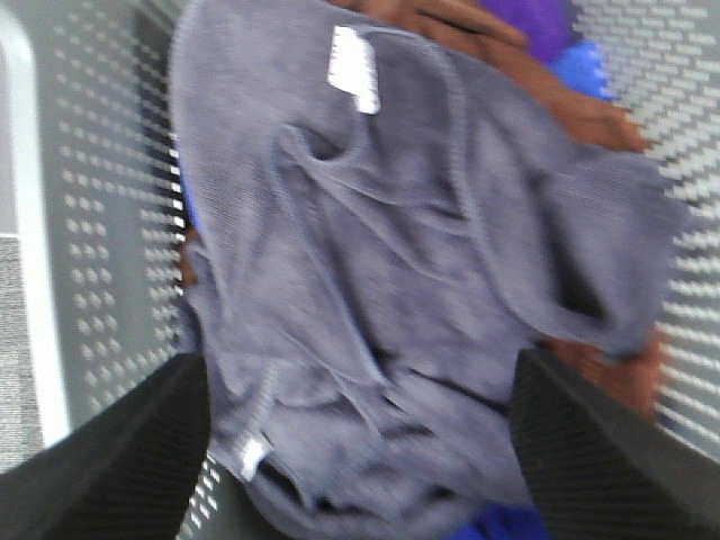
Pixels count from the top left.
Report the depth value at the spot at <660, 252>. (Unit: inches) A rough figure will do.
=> Roughly 9 inches.
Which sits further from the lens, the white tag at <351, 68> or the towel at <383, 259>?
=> The more distant is the towel.
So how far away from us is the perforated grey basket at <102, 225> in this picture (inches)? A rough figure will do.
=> Roughly 10 inches from the viewpoint.
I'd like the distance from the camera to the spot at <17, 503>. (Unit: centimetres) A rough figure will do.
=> Roughly 7 centimetres.
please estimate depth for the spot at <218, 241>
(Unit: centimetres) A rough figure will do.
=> The camera is 28 centimetres from the spot at <218, 241>.
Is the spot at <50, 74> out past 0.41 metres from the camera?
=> No
